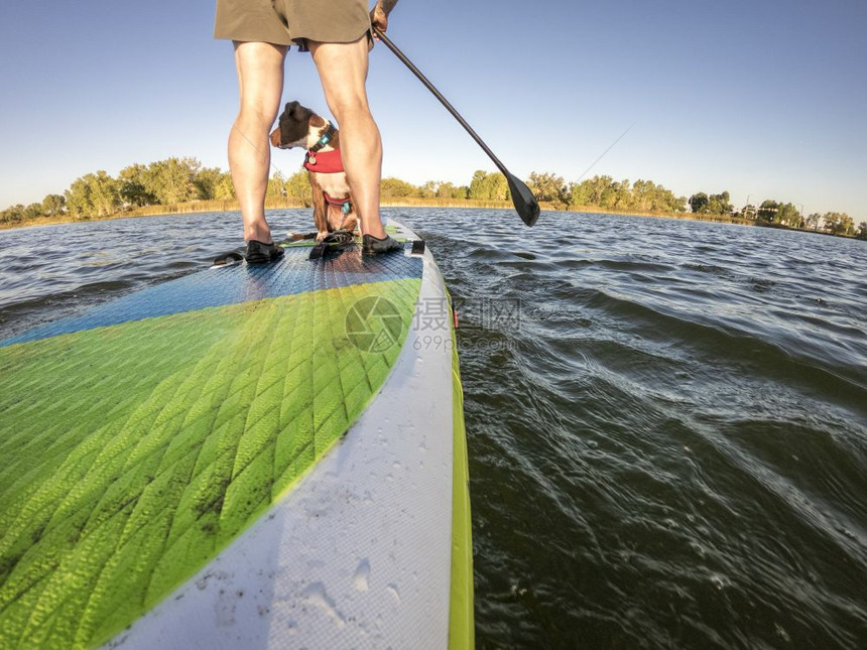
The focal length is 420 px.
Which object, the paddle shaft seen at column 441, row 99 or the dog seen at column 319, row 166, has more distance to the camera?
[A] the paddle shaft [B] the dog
B
